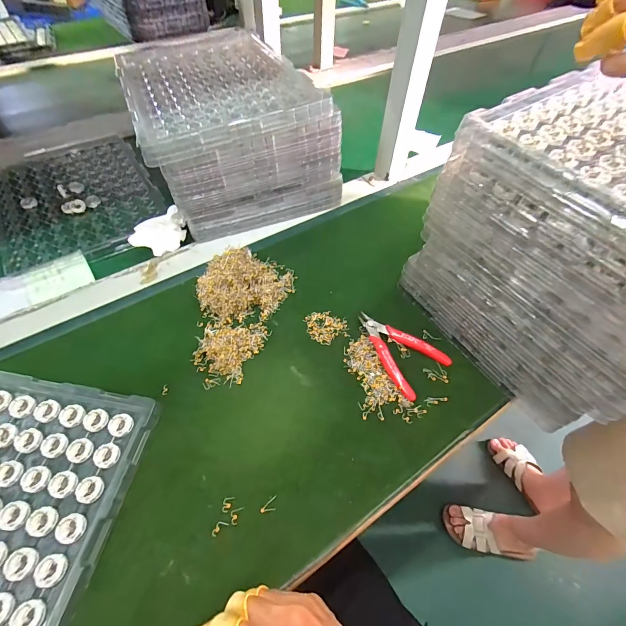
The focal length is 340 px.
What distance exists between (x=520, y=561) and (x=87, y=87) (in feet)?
5.89

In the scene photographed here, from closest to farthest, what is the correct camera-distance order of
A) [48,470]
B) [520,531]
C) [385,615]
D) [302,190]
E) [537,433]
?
[48,470] → [385,615] → [302,190] → [520,531] → [537,433]

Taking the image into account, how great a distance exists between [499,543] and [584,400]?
2.504 feet

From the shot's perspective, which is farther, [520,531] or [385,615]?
[520,531]

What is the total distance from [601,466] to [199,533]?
1.754 feet

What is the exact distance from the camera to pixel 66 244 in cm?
53.6

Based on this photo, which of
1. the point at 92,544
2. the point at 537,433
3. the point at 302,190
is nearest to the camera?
the point at 92,544

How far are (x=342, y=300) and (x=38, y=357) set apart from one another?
387 mm

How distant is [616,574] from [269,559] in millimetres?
1460

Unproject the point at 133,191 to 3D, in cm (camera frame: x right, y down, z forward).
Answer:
(-32.4, -21.9, 62.3)

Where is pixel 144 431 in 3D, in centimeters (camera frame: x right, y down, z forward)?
(-17.9, 12.5, 36.5)

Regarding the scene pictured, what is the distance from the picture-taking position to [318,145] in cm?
50.1

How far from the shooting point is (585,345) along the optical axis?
313 millimetres

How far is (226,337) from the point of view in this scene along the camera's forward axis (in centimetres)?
42.6

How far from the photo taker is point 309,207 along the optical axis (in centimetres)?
58.0

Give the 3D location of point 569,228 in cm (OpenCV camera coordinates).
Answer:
(21.9, -7.3, 29.4)

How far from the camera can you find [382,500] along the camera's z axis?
346mm

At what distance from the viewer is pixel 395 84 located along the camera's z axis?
532 mm

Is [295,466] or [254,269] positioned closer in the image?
[295,466]

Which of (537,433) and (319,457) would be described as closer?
(319,457)

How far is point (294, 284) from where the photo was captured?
1.634 feet

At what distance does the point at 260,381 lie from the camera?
417mm

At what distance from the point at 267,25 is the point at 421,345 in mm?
774
